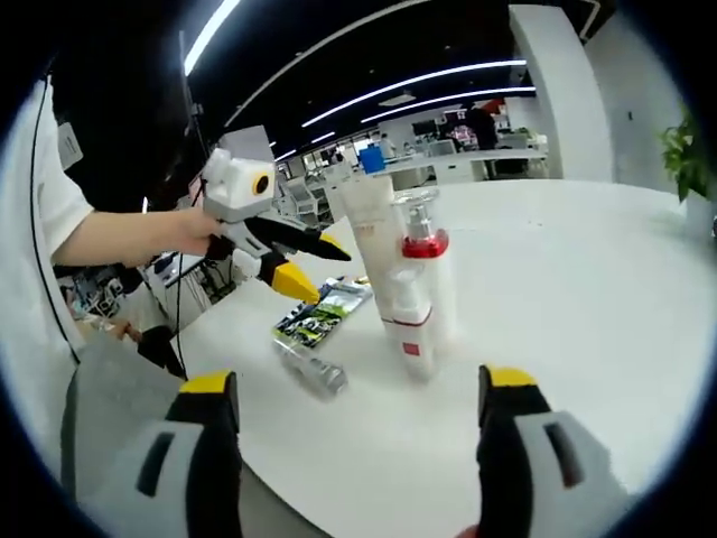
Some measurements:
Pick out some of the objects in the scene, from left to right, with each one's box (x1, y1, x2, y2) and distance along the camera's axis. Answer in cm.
1. clear plastic tube: [274, 335, 347, 398]; 21.7 cm
2. white squeeze tube: [339, 175, 401, 324]; 20.3 cm
3. blue box: [358, 147, 387, 174]; 279.2 cm
4. small white bottle: [389, 262, 436, 380]; 17.2 cm
5. clear bottle with red band: [393, 189, 458, 351]; 18.4 cm
6. computer monitor: [412, 120, 438, 137]; 425.7 cm

